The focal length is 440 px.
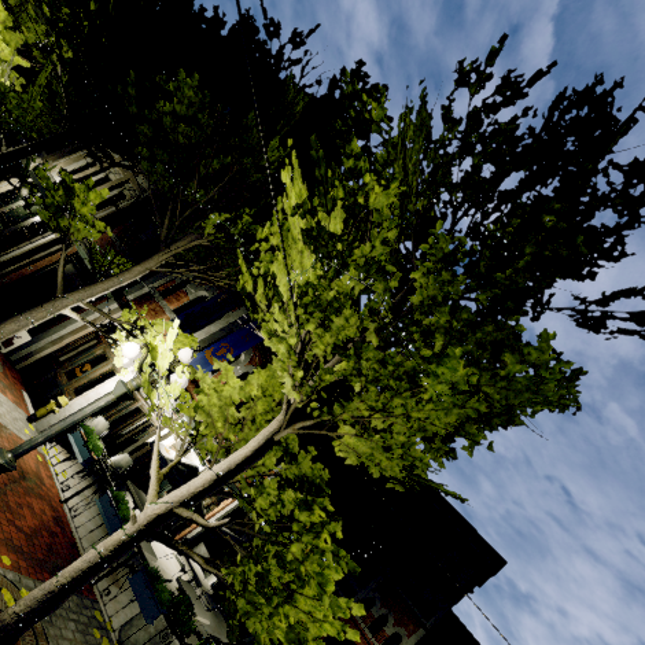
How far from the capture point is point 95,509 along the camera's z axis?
10571 mm

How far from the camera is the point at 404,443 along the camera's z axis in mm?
5026

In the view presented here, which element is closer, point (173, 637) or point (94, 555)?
point (94, 555)

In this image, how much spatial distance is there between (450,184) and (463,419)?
366 cm

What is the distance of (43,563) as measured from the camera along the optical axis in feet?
22.0

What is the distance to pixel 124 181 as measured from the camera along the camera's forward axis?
56.2ft

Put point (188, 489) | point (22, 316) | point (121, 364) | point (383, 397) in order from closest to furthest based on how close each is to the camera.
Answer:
point (383, 397) → point (188, 489) → point (22, 316) → point (121, 364)

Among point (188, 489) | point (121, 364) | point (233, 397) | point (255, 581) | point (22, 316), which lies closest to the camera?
point (255, 581)

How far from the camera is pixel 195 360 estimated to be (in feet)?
37.6

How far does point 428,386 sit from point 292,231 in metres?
2.95

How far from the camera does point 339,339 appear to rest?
4706mm

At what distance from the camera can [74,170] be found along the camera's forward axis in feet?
60.2

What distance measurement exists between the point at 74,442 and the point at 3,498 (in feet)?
9.06

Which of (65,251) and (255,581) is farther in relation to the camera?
(65,251)

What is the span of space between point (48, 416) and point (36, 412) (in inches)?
14.3

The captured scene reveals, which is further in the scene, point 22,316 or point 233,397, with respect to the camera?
point 22,316

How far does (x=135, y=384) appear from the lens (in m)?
6.33

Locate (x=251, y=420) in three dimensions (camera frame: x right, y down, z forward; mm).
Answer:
(-1056, 1496, 6445)

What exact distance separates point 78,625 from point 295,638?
15.9 ft

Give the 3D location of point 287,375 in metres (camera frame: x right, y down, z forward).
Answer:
(-0.41, 0.64, 5.07)

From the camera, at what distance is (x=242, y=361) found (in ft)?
44.3

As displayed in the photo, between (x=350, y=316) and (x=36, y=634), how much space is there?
5.87m

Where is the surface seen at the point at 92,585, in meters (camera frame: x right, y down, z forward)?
(-4.36, 5.01, 7.77)
